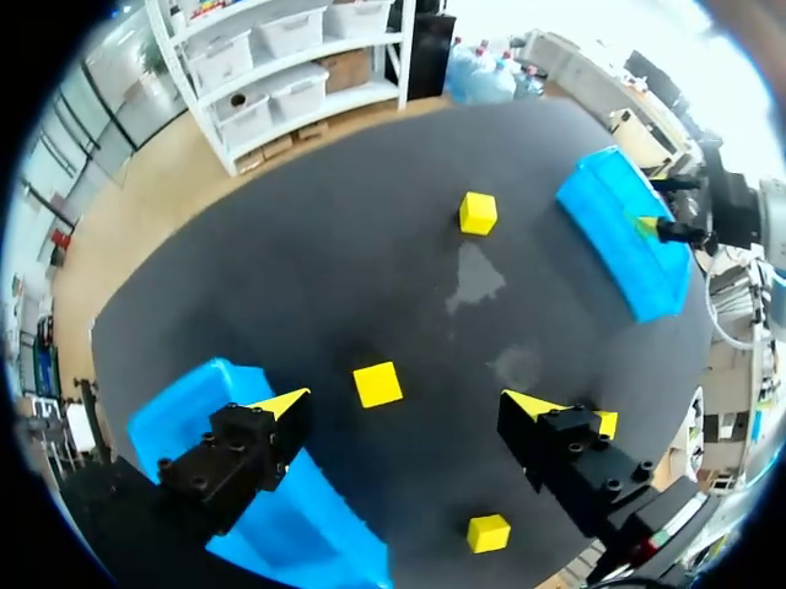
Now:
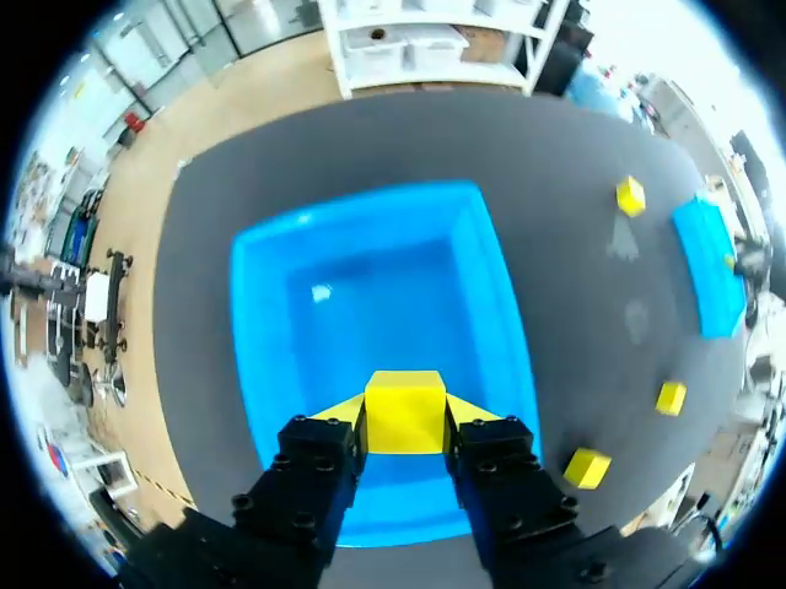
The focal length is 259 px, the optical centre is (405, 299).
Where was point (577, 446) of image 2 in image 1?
[469, 517]
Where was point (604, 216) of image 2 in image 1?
[444, 258]
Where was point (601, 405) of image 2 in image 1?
[488, 474]
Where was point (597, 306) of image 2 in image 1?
[446, 383]
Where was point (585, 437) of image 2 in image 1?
[478, 505]
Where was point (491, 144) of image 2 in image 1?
[288, 238]
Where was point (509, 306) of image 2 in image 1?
hidden
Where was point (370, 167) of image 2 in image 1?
[194, 317]
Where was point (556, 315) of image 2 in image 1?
[389, 415]
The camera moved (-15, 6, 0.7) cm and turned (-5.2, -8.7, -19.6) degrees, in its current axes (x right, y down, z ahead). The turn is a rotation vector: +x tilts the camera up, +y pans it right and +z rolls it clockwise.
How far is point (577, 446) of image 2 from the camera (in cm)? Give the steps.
Match in image 1: (469, 517)
Lens distortion: too large to triangulate
Depth by eye ≈ 18.5 cm
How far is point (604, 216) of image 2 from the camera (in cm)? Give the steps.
Match in image 1: (444, 258)
Lens distortion: too large to triangulate
Depth by eye ≈ 22.8 cm
